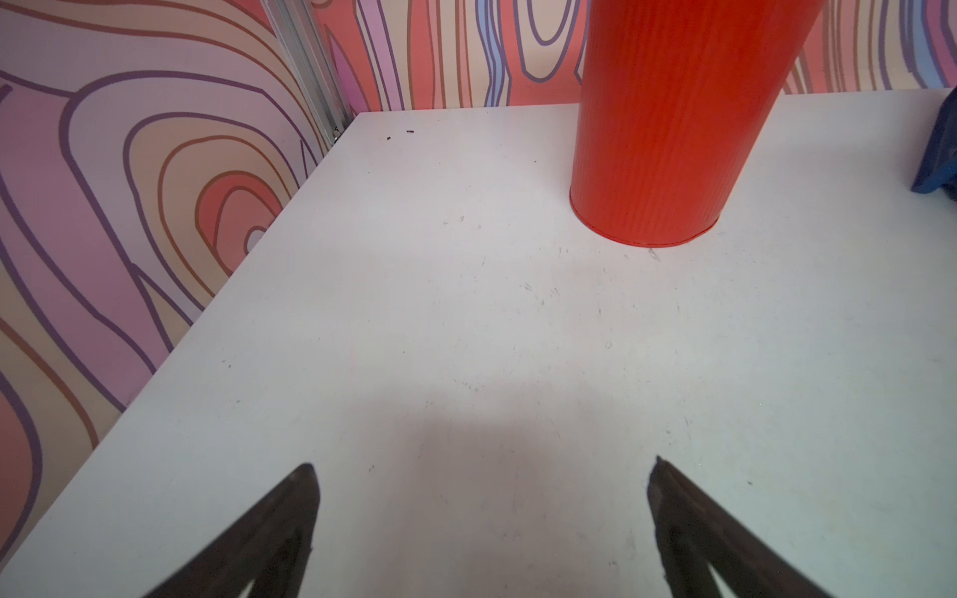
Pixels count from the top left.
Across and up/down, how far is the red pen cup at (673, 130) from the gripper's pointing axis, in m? 0.098m right, 0.081m up
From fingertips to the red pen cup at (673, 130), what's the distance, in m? 0.178m
